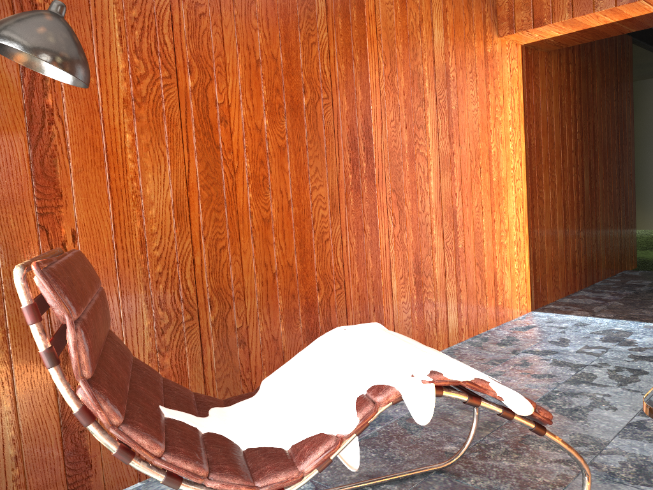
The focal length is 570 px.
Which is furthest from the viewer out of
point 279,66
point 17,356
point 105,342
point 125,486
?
point 279,66

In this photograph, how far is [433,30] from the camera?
3.28 m

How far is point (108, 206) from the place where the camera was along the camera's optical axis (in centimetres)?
192

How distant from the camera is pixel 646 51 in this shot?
756cm

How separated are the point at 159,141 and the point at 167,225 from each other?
1.01ft

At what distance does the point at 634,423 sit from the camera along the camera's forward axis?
2210mm

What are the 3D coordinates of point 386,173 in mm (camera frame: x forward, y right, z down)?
(2987, 315, -376)

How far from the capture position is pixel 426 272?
3262mm

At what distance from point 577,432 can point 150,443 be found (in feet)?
5.61

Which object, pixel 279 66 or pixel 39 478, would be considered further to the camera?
pixel 279 66

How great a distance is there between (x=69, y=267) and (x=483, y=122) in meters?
3.03

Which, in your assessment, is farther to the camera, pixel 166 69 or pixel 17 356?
pixel 166 69

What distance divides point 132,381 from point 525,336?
279cm

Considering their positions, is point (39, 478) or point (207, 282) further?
point (207, 282)

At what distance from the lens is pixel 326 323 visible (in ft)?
8.80

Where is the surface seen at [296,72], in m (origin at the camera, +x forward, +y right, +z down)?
(2.53, -0.14, -0.77)

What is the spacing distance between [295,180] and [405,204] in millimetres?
818

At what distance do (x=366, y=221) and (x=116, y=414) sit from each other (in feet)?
6.34

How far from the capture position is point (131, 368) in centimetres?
148

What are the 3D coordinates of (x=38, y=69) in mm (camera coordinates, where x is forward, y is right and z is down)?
(1555, -792, -481)

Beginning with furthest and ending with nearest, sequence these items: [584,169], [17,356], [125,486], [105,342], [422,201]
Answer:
1. [584,169]
2. [422,201]
3. [125,486]
4. [17,356]
5. [105,342]

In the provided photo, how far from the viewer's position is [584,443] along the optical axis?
2.08 metres

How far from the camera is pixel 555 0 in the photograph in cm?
354
